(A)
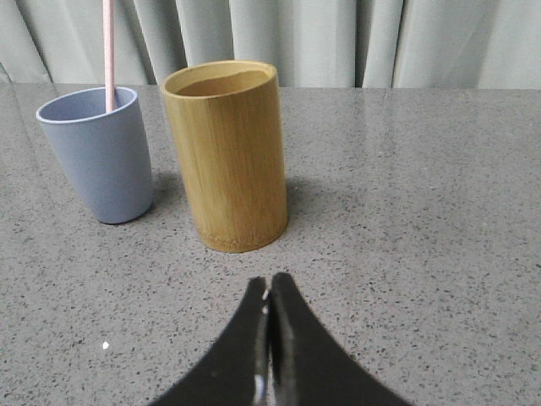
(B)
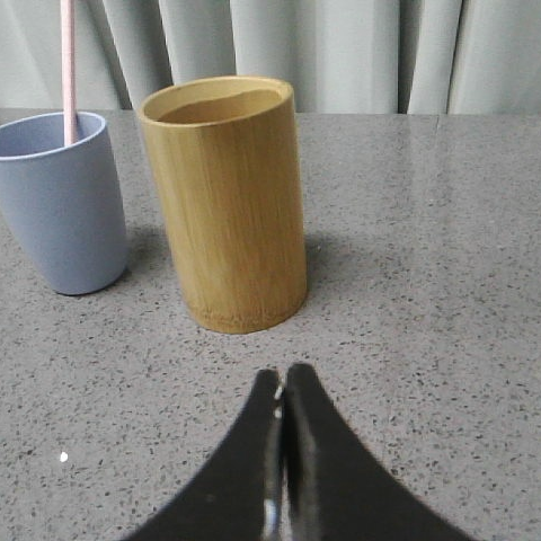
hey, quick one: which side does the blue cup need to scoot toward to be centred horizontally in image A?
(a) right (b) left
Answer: a
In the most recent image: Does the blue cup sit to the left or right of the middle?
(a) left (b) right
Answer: a
